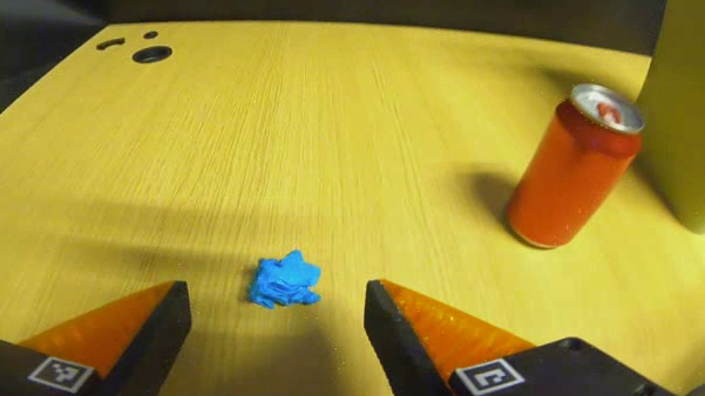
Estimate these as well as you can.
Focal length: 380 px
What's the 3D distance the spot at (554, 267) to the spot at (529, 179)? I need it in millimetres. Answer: Roughly 73mm.
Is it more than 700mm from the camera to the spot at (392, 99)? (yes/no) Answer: No.
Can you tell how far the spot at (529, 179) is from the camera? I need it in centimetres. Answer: Roughly 24cm.
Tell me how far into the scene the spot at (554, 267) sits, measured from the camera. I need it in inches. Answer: Roughly 9in.
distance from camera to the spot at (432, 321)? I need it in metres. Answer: Roughly 0.13m.
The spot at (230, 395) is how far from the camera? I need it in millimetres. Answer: Roughly 154mm.
